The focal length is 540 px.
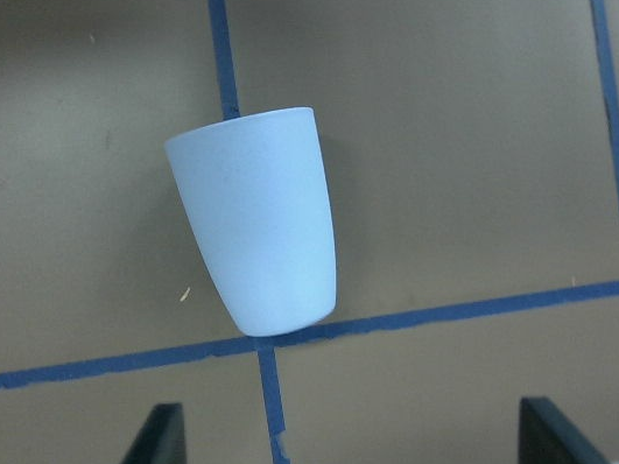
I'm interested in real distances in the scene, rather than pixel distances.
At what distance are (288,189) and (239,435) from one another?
0.157 m

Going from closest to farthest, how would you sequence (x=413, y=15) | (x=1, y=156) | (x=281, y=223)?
(x=281, y=223) → (x=1, y=156) → (x=413, y=15)

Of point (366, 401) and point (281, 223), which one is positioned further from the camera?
point (366, 401)

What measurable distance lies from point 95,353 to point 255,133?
0.544ft

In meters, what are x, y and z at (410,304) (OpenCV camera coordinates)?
(0.062, 0.044, 0.331)

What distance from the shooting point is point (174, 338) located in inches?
12.45

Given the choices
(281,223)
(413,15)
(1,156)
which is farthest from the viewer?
(413,15)

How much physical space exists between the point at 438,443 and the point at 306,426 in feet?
0.269

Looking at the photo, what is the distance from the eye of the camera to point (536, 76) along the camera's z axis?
0.340 metres

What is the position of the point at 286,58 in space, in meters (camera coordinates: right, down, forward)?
(-0.014, -0.104, 0.323)

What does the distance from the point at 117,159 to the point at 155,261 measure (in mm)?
64

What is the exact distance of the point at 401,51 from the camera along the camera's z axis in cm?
33.1

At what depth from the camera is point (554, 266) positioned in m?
0.340

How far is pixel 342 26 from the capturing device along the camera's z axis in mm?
327

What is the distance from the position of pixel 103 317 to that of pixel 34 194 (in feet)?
0.266

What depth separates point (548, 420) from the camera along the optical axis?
0.131m

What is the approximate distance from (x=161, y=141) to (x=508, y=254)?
0.222 m

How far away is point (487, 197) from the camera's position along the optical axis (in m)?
0.336

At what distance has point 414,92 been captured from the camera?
13.06 inches

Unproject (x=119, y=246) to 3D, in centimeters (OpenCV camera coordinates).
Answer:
(-11.0, 0.8, 31.3)

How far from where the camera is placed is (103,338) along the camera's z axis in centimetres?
31.2

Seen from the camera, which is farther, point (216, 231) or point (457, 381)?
point (457, 381)

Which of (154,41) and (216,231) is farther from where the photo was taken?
(154,41)
